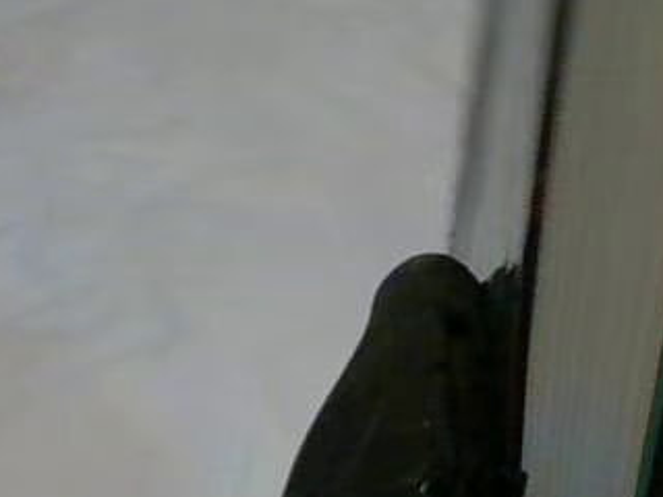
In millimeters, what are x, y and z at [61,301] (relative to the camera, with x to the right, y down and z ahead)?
(-109, 21, 363)

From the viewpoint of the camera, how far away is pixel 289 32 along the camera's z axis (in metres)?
0.54

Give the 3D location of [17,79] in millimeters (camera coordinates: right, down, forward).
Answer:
(-179, -98, 508)

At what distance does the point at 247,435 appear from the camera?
30.3cm

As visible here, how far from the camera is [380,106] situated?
18.10 inches

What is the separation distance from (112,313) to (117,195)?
8.1 cm

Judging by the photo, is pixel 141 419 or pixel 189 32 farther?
pixel 189 32

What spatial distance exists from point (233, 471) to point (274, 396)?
0.03 meters

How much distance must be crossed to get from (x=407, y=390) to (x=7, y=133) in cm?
43.5

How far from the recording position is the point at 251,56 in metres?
0.52

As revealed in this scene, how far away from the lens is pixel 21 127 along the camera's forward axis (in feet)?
1.53

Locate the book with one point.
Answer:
[655,133]

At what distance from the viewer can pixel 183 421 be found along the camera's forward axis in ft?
1.02

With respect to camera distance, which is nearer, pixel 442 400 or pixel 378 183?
pixel 442 400

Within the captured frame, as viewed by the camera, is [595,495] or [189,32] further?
[189,32]

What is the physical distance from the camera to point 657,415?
0.06 meters

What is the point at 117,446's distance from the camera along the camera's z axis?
1.003ft

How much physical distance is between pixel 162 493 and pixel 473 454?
244mm
